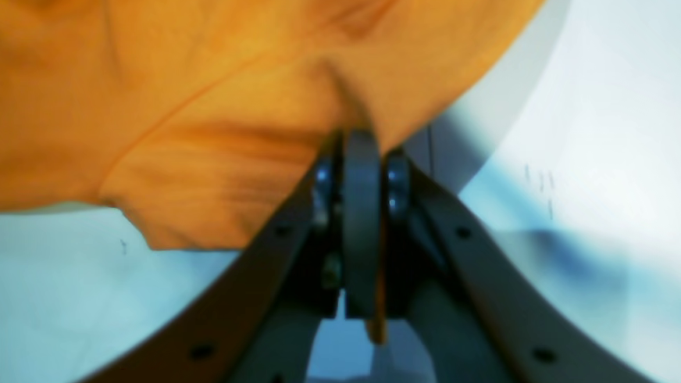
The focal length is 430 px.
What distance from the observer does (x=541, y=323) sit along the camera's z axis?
0.062 m

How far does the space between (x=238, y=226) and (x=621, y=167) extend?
0.397 feet

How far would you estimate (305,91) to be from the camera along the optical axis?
133 mm

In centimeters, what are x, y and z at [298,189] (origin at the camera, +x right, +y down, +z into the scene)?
(-0.9, 0.0, 10.0)

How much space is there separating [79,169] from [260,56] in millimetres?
87

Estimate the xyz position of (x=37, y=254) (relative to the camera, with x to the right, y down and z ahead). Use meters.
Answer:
(-0.147, 0.031, 0.218)

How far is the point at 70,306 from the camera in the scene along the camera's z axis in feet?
0.703

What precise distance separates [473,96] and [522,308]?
0.274ft

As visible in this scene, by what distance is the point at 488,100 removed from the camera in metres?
0.130

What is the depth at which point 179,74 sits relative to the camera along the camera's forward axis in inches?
5.98

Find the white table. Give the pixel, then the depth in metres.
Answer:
(651, 155), 0.115 metres

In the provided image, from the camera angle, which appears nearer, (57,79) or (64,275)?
(57,79)

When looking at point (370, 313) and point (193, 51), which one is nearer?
point (370, 313)

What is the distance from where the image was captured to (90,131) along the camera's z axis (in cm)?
16.6

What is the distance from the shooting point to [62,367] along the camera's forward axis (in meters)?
0.223

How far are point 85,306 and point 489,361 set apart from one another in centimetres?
20.9

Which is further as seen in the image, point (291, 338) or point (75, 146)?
point (75, 146)

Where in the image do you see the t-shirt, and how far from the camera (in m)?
(183, 52), 0.150 m

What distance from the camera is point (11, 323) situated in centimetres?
23.3
